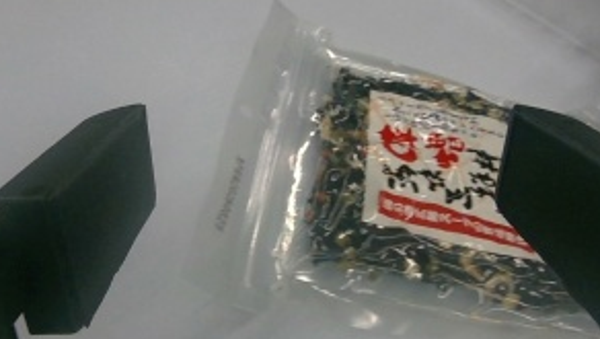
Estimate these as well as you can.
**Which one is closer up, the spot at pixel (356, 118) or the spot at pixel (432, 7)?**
The spot at pixel (356, 118).

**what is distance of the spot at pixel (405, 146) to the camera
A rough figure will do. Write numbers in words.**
Two hundred forty-four millimetres.

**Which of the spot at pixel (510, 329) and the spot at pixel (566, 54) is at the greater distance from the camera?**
The spot at pixel (566, 54).

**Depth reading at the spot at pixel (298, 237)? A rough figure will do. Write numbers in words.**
Two hundred eighteen millimetres.

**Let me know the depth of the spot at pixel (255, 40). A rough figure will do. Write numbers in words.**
Three hundred thirteen millimetres.

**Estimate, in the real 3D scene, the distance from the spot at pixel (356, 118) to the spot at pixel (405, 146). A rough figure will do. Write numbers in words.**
Thirty-three millimetres.

